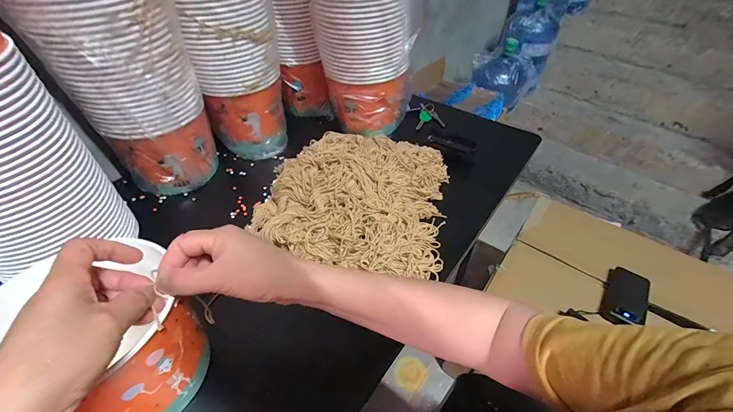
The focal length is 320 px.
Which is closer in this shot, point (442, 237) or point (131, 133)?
point (131, 133)

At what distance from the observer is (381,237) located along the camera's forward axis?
1.507 ft

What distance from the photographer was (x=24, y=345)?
176 millimetres

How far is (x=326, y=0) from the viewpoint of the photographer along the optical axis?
21.60 inches

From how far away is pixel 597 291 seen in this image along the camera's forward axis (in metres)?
0.793

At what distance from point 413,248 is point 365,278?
17.2cm

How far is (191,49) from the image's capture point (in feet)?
1.681

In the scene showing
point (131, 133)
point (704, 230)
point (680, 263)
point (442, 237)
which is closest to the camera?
point (131, 133)

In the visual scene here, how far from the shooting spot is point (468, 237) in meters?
0.795

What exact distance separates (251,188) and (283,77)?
0.249 meters

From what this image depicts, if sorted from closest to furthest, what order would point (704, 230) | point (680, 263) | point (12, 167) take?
point (12, 167) → point (680, 263) → point (704, 230)

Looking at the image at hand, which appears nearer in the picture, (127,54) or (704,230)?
(127,54)

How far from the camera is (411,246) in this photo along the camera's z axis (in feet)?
1.507

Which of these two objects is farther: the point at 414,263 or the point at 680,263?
the point at 680,263

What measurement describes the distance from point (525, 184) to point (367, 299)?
1.705 meters

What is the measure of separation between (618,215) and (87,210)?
2091mm

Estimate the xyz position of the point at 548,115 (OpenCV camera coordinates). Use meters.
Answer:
(1.046, -0.522, 1.855)

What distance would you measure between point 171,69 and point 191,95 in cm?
5.1

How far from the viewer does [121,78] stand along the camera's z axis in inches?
16.07

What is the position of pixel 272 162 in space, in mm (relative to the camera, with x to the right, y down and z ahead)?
(-192, -89, 659)

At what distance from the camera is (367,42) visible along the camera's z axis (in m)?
0.575

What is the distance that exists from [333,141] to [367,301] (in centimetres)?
40.5

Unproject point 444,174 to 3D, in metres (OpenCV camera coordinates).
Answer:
(0.137, -0.055, 0.569)
